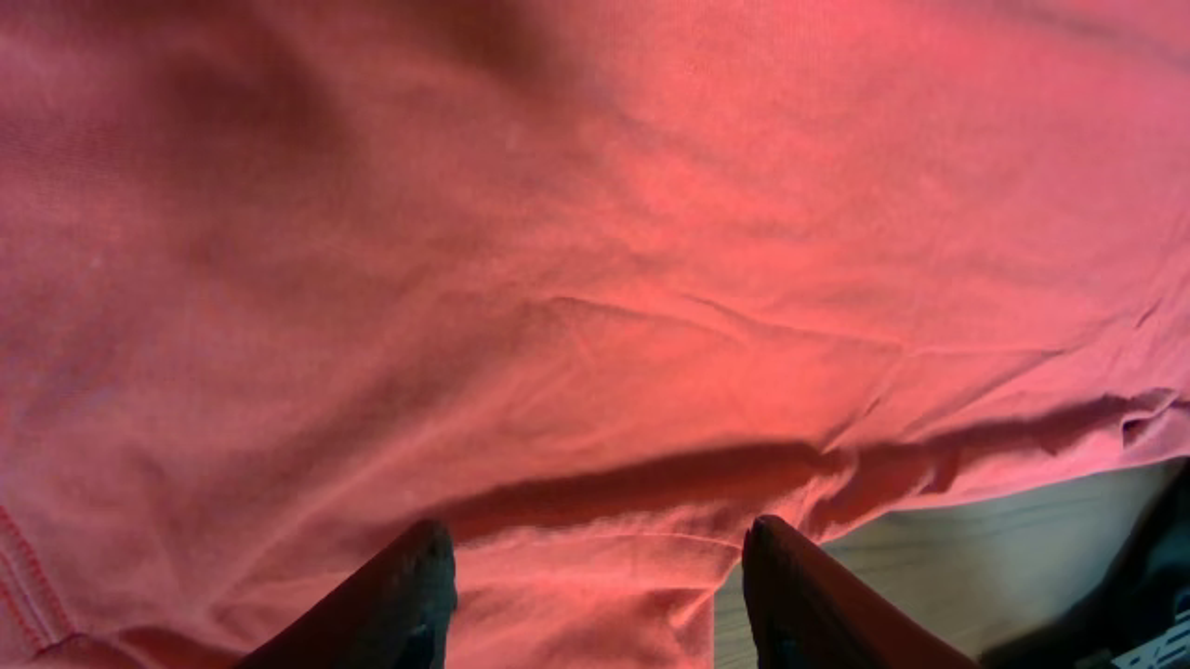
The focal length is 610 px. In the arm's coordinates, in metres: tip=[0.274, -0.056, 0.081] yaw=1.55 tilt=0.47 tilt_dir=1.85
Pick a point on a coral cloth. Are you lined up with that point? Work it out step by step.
Coral cloth: pixel (584, 277)
Where the gripper would land: (457, 360)
Error right in the image ≈ 0.040 m
Error up in the image ≈ 0.021 m
Image right, in the arm's axes = (cos(yaw), sin(yaw)) = (cos(1.55), sin(1.55)) = (0.021, 1.000)
Image up, in the arm's axes = (-sin(yaw), cos(yaw)) = (-1.000, 0.021)
Move = error right * image right + error up * image up = 0.040 * (0.021, 1.000) + 0.021 * (-1.000, 0.021) = (-0.020, 0.040) m
Goal = tip + move = (0.274, -0.056) + (-0.020, 0.040) = (0.254, -0.016) m
Distance to move = sqrt((-0.020)^2 + 0.040^2) = 0.045 m
Lined up (within 0.02 m)? 0.045 >= 0.02, so no
